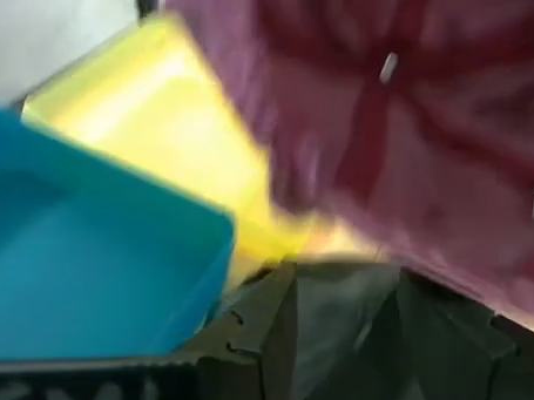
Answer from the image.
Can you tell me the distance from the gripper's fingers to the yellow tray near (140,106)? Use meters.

0.375 m.

